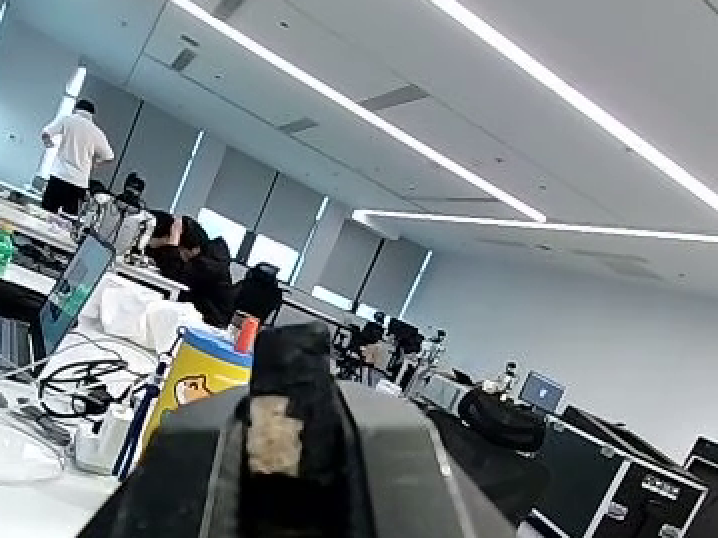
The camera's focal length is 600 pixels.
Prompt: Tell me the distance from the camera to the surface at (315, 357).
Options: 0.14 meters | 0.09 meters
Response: 0.09 meters

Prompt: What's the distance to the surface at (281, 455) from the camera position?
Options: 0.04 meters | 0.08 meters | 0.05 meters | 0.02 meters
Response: 0.08 meters

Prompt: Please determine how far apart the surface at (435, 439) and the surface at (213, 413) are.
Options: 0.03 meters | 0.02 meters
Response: 0.03 meters

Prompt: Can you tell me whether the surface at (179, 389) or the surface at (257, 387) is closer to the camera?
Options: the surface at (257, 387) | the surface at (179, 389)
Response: the surface at (257, 387)

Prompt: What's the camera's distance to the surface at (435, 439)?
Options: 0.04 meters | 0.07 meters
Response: 0.07 meters

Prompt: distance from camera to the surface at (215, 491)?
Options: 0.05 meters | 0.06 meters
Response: 0.06 meters

